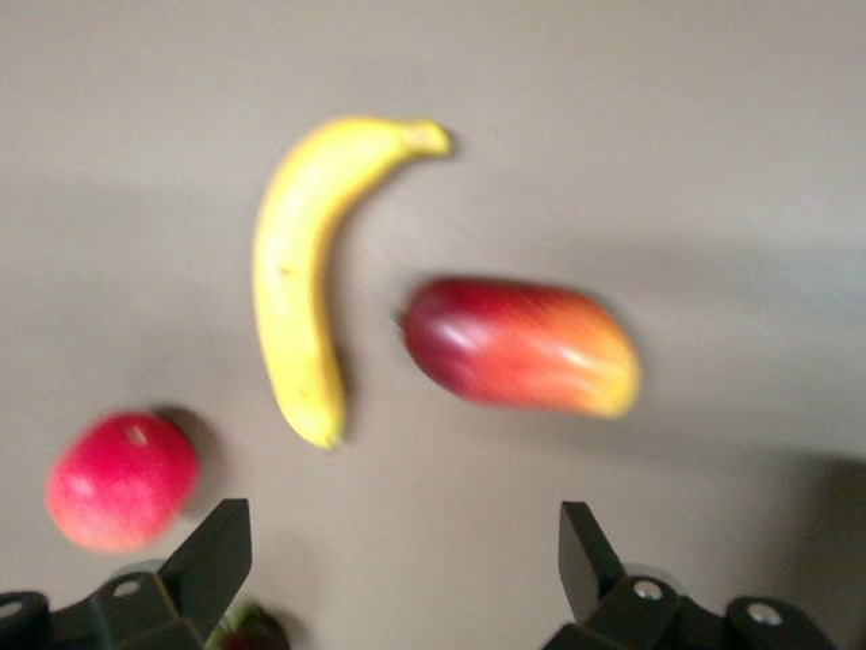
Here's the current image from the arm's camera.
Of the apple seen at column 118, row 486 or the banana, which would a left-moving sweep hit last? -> The apple.
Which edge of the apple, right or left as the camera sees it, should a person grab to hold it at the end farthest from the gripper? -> Left.
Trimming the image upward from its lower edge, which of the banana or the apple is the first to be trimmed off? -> The apple.
